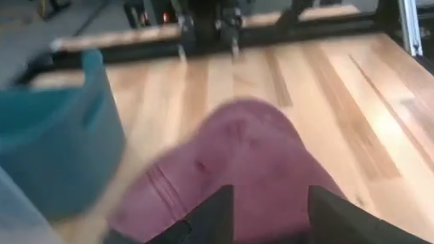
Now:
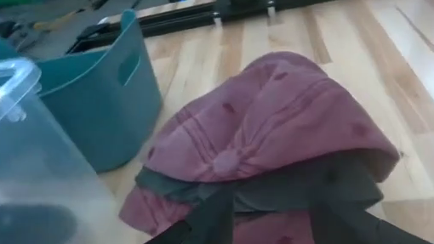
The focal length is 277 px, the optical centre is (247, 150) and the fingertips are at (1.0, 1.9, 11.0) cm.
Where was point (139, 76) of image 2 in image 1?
[103, 120]
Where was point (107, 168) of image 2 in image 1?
[59, 216]
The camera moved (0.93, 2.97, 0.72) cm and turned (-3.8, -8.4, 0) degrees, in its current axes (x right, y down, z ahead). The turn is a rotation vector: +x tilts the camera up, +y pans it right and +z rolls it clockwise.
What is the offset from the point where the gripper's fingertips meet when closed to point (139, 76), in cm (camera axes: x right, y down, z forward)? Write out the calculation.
Match in image 1: (103, 120)
Lens distortion: small
Corrected for the turn = (103, 120) rotated by (3.8, 8.4, 0) degrees = (150, 104)
Disparity in y = 104 - 76 = 28 px
Pixels from centre = 104 - 150 = -46 px
Depth = (focal length * move down - pixels from centre * move ahead) / disparity = (277 * 2.97 - (-46) * 0.72) / 28 = (822.69 - (-33.12)) / 28 = 855.81 / 28 = 30.6 cm
Right of the camera: about -12.1 cm
Down from the camera: about -8.2 cm
Offset = (right, down, depth) - fingertips = (-12.1, -8.2, 30.6) - (1.0, 1.9, 11.0) = (-13.1, -10.1, 19.6) cm
If I closed now, would that point be between the fingertips? no
